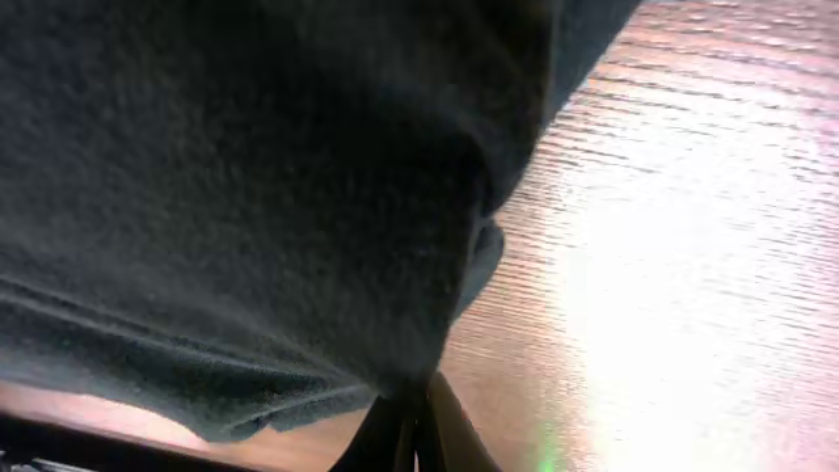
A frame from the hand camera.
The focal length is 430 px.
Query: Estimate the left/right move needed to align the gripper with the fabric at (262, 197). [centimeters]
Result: It comes to 3.4 centimeters to the left.
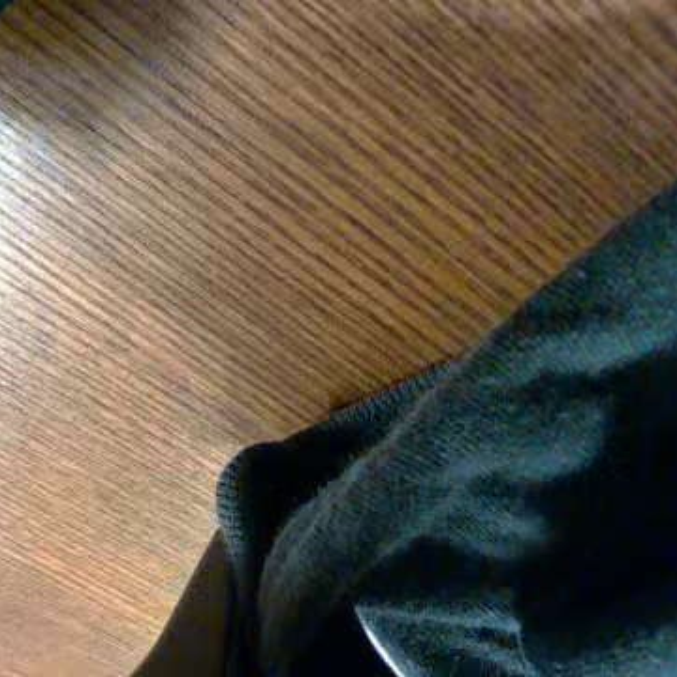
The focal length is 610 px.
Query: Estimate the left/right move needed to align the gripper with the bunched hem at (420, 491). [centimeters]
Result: It comes to 2.3 centimeters to the right.
